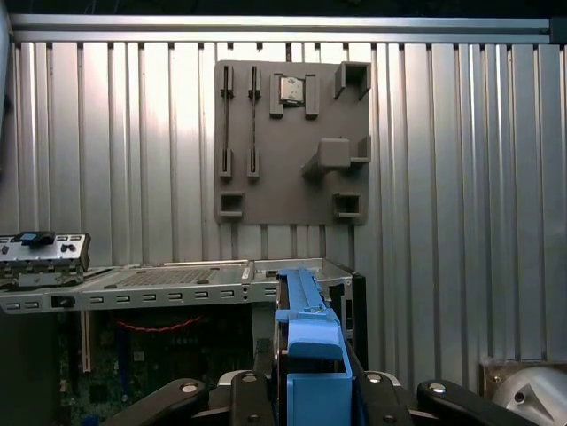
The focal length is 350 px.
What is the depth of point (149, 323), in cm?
30.7
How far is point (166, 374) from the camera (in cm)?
44.7
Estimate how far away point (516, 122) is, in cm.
49.9
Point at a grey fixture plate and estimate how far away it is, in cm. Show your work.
Position in the image: (272, 194)
Edge pixels: (292, 63), (292, 224)
Size in the image = 224 − 63 = 161 px
Actual size ≈ 21.6 cm
Depth = focal length × actual size / size in the image = 350 × 21.6 / 161 = 47.0 cm
